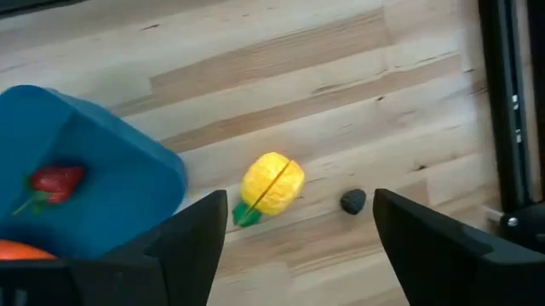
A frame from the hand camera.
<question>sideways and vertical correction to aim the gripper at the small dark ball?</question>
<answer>I'd say 6 centimetres right and 8 centimetres down.</answer>
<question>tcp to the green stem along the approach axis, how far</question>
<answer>Approx. 9 centimetres.</answer>
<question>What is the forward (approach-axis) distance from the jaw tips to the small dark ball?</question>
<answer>Approximately 14 centimetres.</answer>
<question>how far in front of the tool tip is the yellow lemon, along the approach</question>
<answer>11 centimetres from the fingertips.</answer>
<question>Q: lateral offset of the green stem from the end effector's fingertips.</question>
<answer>About 19 centimetres left, I think.</answer>
